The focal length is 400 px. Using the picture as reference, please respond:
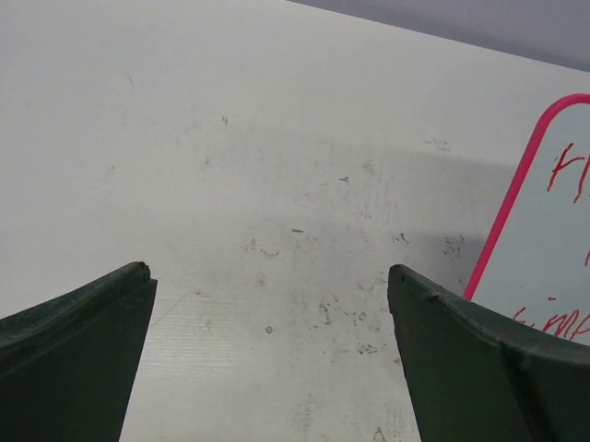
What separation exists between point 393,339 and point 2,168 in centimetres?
42.3

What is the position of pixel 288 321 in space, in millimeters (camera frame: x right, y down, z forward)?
(-7, 99, 390)

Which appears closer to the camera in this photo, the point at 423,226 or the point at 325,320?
the point at 325,320

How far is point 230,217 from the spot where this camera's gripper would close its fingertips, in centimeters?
27.6

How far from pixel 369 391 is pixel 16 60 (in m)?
0.51

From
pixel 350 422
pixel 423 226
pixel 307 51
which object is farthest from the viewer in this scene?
pixel 307 51

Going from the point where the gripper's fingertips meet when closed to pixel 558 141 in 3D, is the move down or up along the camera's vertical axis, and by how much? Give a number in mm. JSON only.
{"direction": "up", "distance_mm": 75}

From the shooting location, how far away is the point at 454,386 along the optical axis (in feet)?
0.30

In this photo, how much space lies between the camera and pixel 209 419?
0.34m

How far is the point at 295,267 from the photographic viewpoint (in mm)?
415

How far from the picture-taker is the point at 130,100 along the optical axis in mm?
441

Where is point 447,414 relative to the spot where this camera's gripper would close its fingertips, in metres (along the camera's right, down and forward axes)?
(0.046, 0.027, -0.054)

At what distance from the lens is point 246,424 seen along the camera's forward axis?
1.132 feet

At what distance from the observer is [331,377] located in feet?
1.25

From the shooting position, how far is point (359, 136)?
1.661ft

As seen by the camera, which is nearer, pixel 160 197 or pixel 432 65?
pixel 160 197

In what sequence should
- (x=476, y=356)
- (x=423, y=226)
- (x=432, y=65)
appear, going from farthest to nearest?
(x=432, y=65) > (x=423, y=226) > (x=476, y=356)

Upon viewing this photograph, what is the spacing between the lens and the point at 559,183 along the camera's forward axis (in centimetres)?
30.1

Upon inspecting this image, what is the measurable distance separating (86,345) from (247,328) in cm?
28.9

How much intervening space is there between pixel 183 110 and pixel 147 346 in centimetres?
26.2

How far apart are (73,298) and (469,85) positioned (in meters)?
0.63

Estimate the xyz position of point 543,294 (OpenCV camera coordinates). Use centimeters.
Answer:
(21.3, 6.3, 34.6)

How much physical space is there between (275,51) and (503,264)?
38.1 cm

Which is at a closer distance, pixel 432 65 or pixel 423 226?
pixel 423 226

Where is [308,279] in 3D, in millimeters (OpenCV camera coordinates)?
(14, 61, 413)

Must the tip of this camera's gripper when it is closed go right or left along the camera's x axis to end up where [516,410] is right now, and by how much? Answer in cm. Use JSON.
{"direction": "right", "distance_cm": 4.7}

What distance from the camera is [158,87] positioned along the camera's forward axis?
1.502ft
